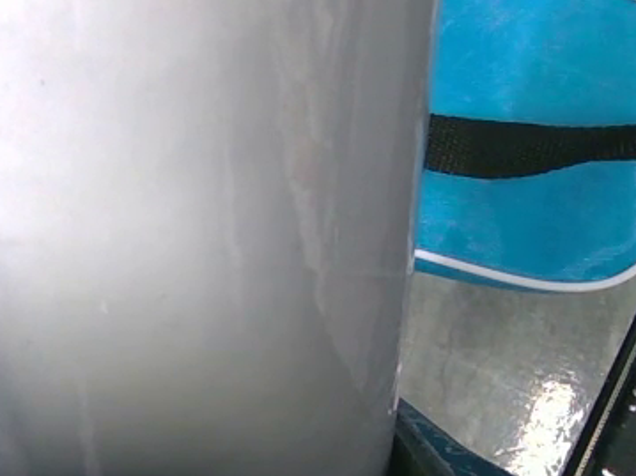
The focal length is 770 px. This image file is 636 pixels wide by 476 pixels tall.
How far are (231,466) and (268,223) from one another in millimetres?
29

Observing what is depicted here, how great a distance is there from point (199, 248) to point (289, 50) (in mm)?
19

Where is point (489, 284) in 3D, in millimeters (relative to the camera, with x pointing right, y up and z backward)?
(58, -16, -268)

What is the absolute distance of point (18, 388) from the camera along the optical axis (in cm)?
7.7

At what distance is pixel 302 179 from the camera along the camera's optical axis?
70 mm

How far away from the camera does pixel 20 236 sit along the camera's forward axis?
67 millimetres

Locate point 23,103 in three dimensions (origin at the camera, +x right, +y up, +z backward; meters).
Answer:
(-0.024, 0.011, -0.061)

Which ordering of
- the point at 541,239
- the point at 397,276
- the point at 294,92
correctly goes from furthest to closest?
1. the point at 541,239
2. the point at 397,276
3. the point at 294,92

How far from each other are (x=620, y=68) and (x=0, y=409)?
0.24 m

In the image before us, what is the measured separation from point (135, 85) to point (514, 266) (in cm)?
21.9

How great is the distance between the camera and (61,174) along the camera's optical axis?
6.4 centimetres

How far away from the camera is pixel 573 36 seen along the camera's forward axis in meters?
0.27

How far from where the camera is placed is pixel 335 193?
0.07 meters

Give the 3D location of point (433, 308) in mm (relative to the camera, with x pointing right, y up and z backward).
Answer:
(41, -26, -283)

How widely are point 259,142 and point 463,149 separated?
0.20 m

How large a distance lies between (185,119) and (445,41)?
22.5 cm

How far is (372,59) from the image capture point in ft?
0.23

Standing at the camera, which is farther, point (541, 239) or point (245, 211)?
point (541, 239)

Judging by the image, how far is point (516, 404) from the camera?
0.28m

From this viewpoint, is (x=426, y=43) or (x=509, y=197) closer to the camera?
(x=426, y=43)

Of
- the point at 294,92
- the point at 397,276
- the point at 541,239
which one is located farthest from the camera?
the point at 541,239

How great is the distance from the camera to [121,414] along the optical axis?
7.6cm

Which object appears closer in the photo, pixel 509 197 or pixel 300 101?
pixel 300 101
